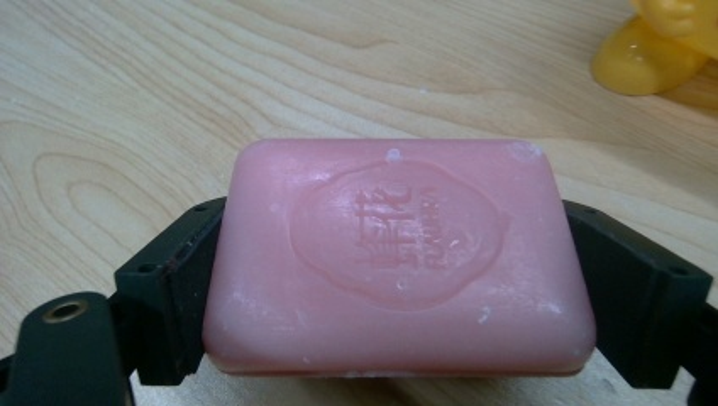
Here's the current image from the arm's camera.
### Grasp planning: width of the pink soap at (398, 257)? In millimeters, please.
47

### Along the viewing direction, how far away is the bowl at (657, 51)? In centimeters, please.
13

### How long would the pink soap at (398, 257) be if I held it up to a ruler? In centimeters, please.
7

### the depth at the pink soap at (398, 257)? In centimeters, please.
7

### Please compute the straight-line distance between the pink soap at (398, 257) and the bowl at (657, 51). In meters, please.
0.14

